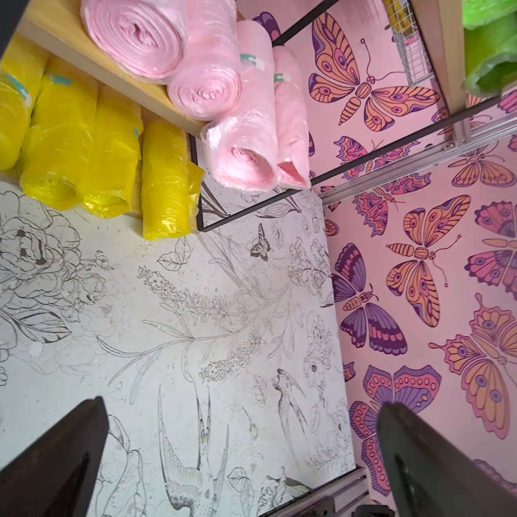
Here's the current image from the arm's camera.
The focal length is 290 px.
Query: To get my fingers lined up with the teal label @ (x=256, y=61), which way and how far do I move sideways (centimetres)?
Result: right 1.0 cm
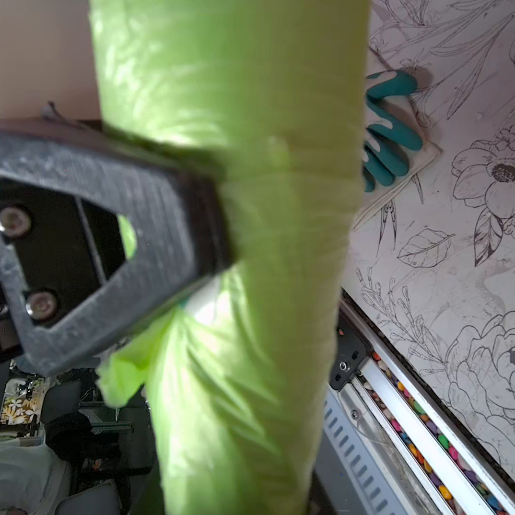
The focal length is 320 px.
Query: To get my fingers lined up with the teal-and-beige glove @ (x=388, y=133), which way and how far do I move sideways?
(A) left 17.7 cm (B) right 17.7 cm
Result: B
